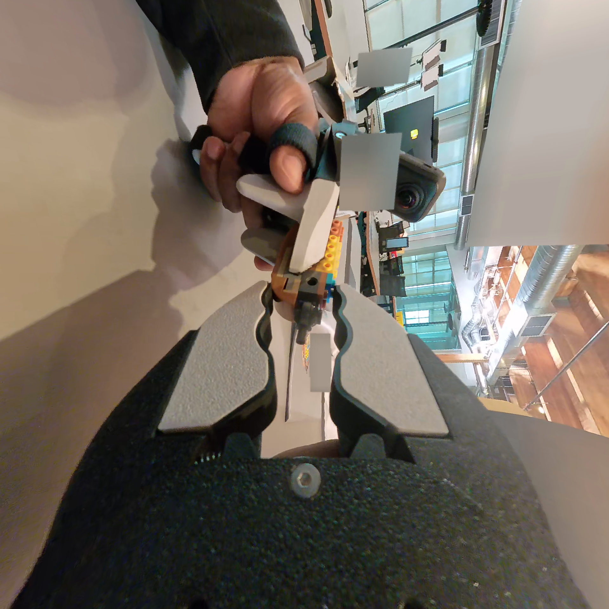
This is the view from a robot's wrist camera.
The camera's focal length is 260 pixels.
Relative to the camera, pixel (x=588, y=534) is deeper than pixel (x=67, y=406) by 31.0 centimeters.
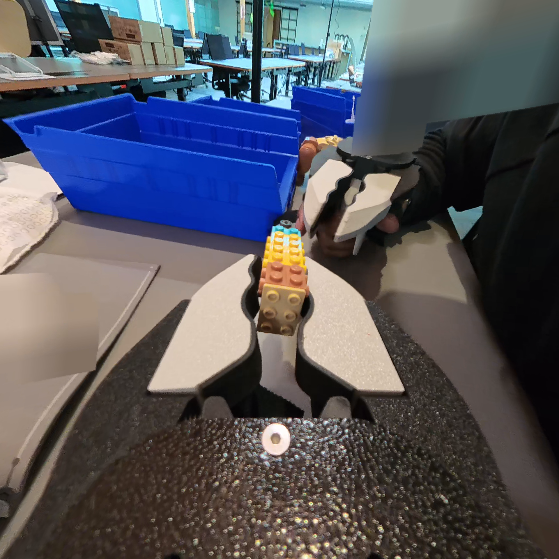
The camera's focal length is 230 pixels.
Relative to the camera, pixel (x=119, y=10) is deeper than pixel (x=5, y=126) by 324.9 centimeters.
